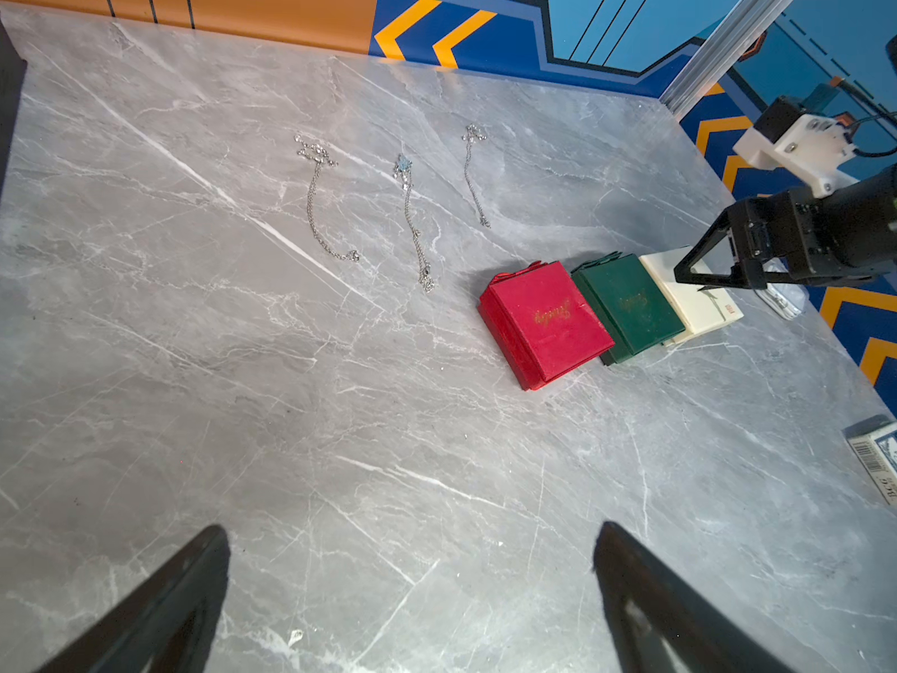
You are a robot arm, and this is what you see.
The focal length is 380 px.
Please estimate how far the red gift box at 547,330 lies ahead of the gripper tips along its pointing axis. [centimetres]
Still 21.0 cm.
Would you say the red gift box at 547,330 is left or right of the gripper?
Going by the photo, right.
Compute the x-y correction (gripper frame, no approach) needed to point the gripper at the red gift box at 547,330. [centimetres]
You'd move 10.8 cm right and 5.1 cm down.
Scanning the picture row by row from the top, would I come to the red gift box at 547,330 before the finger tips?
Yes.
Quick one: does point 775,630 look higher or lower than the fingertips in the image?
Point 775,630 is lower in the image.
